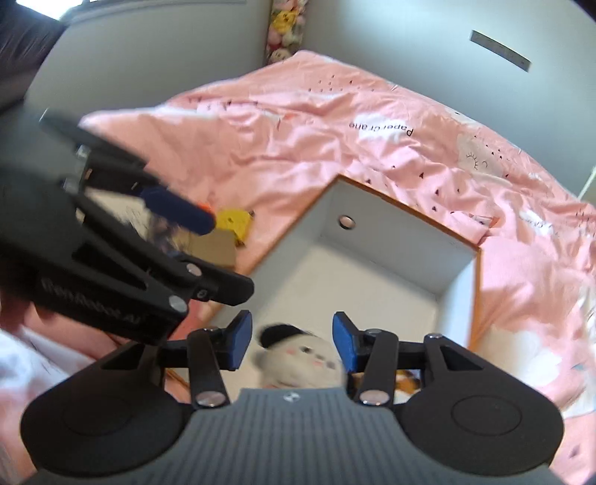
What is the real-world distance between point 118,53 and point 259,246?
143.9 centimetres

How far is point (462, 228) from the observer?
0.453 meters

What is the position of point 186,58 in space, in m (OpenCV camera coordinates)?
(-0.648, -1.179, 1.321)

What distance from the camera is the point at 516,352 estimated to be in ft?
0.789

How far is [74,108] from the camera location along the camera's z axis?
94.3cm

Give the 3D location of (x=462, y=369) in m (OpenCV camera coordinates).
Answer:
(0.050, 0.035, 0.067)

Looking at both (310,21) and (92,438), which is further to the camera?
(310,21)

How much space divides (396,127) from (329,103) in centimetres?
20.3

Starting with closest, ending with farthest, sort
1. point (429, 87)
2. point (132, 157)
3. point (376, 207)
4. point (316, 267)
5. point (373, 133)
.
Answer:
point (132, 157) → point (376, 207) → point (316, 267) → point (373, 133) → point (429, 87)

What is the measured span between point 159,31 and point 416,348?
1.755m

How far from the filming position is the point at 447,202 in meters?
0.524

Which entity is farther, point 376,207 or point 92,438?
point 376,207

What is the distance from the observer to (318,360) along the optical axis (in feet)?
0.800

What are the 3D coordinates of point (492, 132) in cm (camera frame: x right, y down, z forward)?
(81.4, -48.6, 84.9)

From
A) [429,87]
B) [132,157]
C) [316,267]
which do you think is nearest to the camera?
[132,157]

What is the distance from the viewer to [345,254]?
0.417 m

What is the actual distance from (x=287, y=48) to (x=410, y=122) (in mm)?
1629

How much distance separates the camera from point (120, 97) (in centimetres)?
114.1

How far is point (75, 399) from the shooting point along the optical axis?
0.142 feet

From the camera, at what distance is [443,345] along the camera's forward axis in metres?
0.082

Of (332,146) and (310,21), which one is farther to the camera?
(310,21)

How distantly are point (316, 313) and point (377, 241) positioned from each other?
0.440 feet

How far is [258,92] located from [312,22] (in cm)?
150.5
